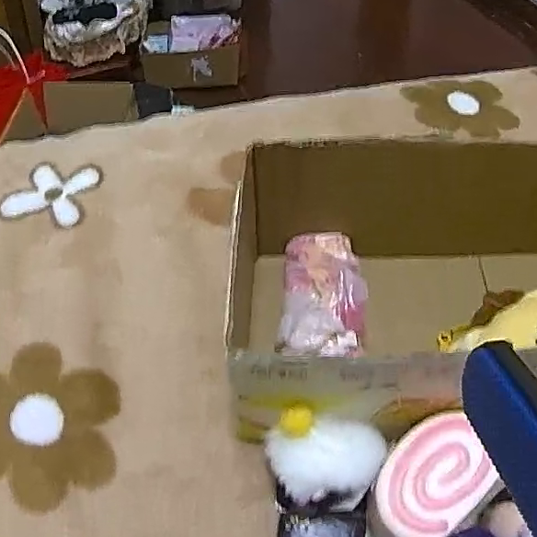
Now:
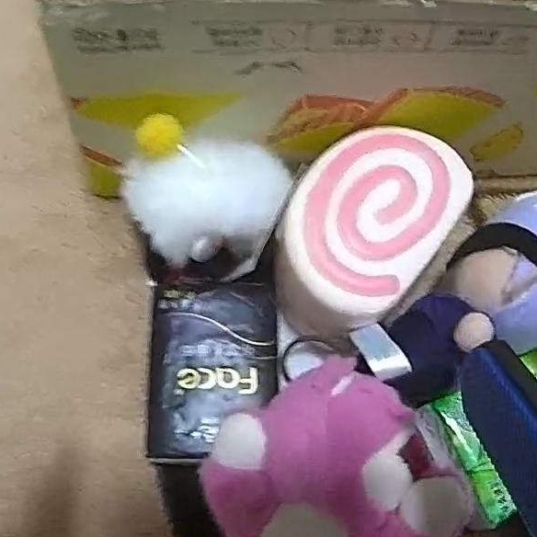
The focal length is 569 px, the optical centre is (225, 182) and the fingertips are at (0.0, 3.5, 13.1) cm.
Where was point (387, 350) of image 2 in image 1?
out of view
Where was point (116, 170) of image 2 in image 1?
[262, 433]
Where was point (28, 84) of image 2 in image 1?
[188, 342]
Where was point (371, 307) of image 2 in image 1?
out of view
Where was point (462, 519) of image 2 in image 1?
out of view
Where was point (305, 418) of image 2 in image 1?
out of view
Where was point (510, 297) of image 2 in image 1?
[521, 536]
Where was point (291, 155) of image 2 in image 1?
[386, 426]
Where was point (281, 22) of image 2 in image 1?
[388, 368]
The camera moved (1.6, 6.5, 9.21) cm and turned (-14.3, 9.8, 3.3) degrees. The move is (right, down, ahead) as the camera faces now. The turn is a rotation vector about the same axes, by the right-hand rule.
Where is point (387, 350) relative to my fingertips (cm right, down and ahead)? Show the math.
Match in image 1: out of view, so can't triangulate
Depth ~ 17.2 cm
Right of the camera ~ 5.2 cm
Down from the camera ~ 5.4 cm
Offset = (right, down, depth) - fingertips = (5.2, 5.4, 17.2) - (0.0, 3.5, 13.1) = (5.2, 1.9, 4.1) cm
Would the fingertips close on that exact spot? no
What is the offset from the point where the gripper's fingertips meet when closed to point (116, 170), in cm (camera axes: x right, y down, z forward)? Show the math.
Match in image 1: (262, 433)
Lens distortion: too large to triangulate
Depth ~ 22.6 cm
Right of the camera = (x - centre x) * depth / focal length = (116 - 225) * 22.6 / 569 = -4.3 cm
Down from the camera = (y - centre y) * depth / focal length = (170 - 182) * 22.6 / 569 = -0.5 cm
Offset = (right, down, depth) - fingertips = (-4.3, -0.5, 22.6) - (0.0, 3.5, 13.1) = (-4.3, -4.0, 9.5) cm
Would the fingertips close on that exact spot? no
